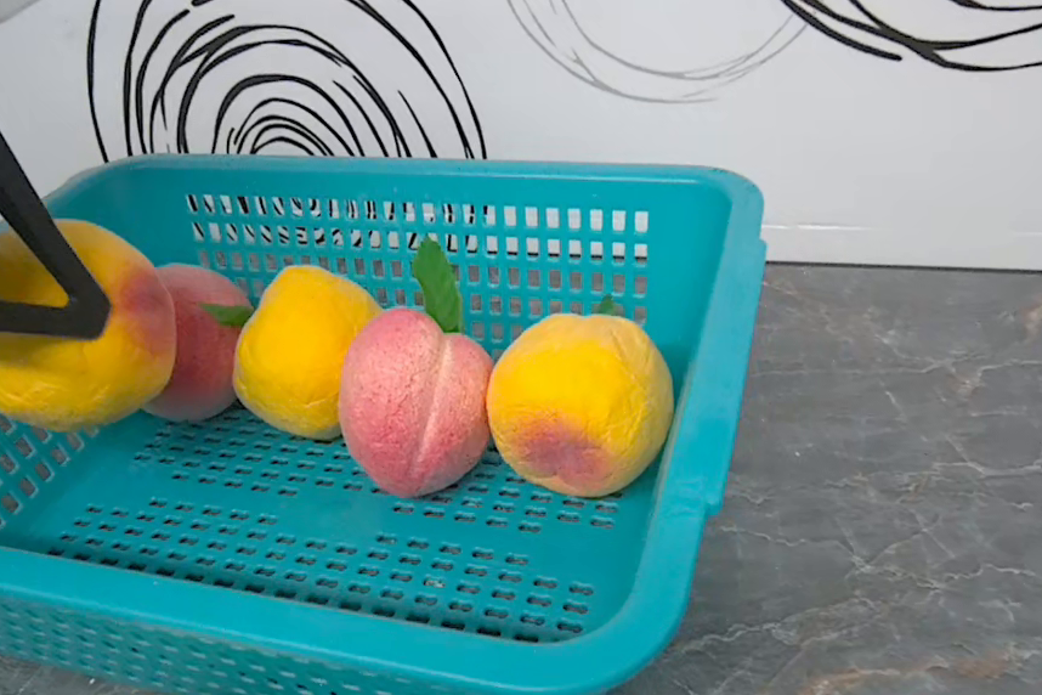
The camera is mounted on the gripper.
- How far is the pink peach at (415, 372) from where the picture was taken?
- Estimated at 33.3 cm.
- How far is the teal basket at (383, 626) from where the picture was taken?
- Estimated at 19.4 cm.
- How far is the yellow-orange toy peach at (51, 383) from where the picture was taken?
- Estimated at 31.7 cm.
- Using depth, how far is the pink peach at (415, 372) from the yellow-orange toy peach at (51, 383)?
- Straight line: 14.0 cm.
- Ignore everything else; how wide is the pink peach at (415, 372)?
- Somewhere near 5.9 cm.
